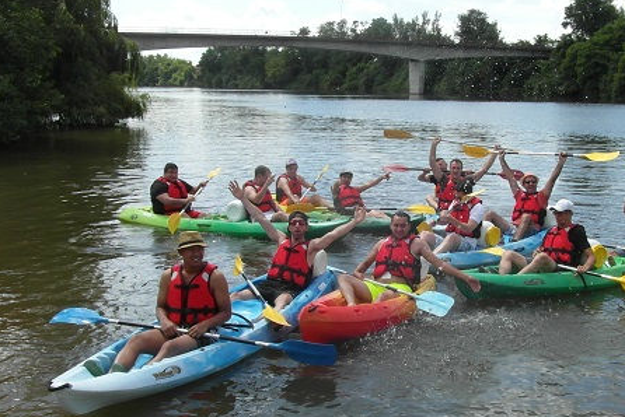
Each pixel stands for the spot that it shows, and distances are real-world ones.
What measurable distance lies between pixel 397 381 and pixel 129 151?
2164cm

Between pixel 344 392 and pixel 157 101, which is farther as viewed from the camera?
pixel 157 101

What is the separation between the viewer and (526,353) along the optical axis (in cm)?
730

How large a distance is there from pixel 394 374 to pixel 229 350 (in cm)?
150

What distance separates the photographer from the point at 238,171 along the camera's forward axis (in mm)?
22391

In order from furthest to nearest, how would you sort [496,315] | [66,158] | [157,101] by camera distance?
[157,101], [66,158], [496,315]

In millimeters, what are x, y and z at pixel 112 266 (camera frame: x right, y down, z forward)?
(-2737, 802, 10992)

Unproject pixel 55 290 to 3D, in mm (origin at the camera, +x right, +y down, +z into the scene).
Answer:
(-3106, 996, 9765)

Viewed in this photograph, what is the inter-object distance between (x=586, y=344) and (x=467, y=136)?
97.1ft

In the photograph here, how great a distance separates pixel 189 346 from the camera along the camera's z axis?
22.3 feet

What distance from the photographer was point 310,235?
12121 millimetres

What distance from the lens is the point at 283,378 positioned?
6936mm

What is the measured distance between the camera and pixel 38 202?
53.6 feet

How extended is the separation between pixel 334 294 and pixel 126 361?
87.9 inches

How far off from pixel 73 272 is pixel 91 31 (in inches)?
888

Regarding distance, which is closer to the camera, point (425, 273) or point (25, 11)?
point (425, 273)

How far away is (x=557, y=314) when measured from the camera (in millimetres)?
8444

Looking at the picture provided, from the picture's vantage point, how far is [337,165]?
24.4 metres

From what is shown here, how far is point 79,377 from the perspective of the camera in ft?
19.9

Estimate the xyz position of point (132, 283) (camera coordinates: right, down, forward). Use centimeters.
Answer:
(-228, 96, 1013)

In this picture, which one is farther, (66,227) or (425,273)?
(66,227)

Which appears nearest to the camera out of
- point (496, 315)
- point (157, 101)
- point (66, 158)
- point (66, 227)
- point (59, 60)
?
point (496, 315)

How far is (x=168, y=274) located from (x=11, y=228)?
303 inches
